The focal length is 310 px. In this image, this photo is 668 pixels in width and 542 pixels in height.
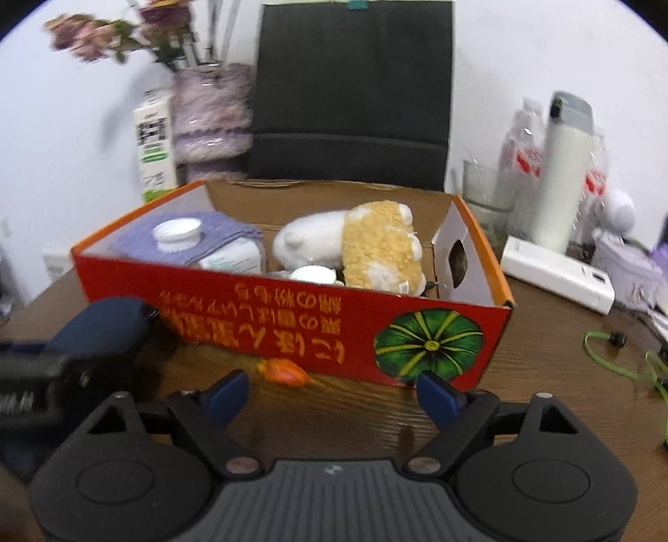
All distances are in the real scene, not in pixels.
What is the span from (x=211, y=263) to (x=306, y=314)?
110 millimetres

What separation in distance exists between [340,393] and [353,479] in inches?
5.20

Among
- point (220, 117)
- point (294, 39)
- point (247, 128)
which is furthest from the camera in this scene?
point (247, 128)

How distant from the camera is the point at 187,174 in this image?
455 mm

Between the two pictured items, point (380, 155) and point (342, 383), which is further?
point (380, 155)

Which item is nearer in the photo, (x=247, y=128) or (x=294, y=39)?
(x=294, y=39)

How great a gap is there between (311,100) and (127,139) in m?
0.463

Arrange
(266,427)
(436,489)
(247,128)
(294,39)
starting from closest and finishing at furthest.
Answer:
(436,489)
(266,427)
(294,39)
(247,128)

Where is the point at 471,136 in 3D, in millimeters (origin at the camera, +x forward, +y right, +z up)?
(404, 215, 259)

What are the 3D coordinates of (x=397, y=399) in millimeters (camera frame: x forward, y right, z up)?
(178, 38, -59)

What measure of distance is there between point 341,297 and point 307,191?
24.4 centimetres

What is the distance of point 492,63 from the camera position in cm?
32.5

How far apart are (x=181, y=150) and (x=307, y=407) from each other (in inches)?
15.72

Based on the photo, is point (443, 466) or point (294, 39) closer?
point (443, 466)

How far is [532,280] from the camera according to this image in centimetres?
29.4

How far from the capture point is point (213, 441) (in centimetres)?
6.2

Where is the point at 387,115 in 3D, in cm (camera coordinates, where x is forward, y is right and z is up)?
(32.2, 6.3, 22.4)

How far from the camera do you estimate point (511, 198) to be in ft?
1.122

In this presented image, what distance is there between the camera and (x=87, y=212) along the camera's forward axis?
24.46 inches

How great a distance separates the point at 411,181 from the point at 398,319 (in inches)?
10.41

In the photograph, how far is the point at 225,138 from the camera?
37.0 centimetres

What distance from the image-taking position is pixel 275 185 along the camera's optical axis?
359mm

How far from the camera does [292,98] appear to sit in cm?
33.1
